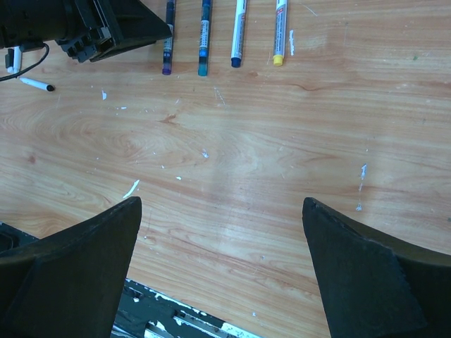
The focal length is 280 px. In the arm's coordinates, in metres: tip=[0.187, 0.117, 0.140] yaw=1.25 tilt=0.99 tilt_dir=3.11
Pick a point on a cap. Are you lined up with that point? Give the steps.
Cap: at (277, 59)
Spot straight below the gripper: (269, 194)
Gap right in the picture ~ 0.012 m
Gap up in the picture ~ 0.132 m
Picture right, in the arm's axes = (cos(yaw), sin(yaw)) = (cos(1.25), sin(1.25)) = (0.315, 0.949)
Picture up, in the arm's axes = (-sin(yaw), cos(yaw)) = (-0.949, 0.315)
Move = gap right * picture right + gap up * picture up = 0.012 * (0.315, 0.949) + 0.132 * (-0.949, 0.315) = (-0.121, 0.053) m
New position = tip + move = (0.187, 0.117) + (-0.121, 0.053) = (0.066, 0.170) m
Length of the move = sqrt((-0.121)**2 + 0.053**2) = 0.132 m
Lined up (within 0.02 m)? 0.132 >= 0.02, so no
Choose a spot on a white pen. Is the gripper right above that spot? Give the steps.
White pen: at (32, 82)
Spot straight below the gripper: (269, 194)
Gap right in the picture ~ -0.376 m
Gap up in the picture ~ 0.168 m
Picture right, in the arm's axes = (cos(yaw), sin(yaw)) = (cos(1.25), sin(1.25)) = (0.315, 0.949)
Picture up, in the arm's axes = (-sin(yaw), cos(yaw)) = (-0.949, 0.315)
Move = gap right * picture right + gap up * picture up = -0.376 * (0.315, 0.949) + 0.168 * (-0.949, 0.315) = (-0.278, -0.304) m
New position = tip + move = (0.187, 0.117) + (-0.278, -0.304) = (-0.091, -0.187) m
Length of the move = sqrt((-0.278)**2 + (-0.304)**2) = 0.412 m
Lined up (within 0.02 m)? 0.412 >= 0.02, so no
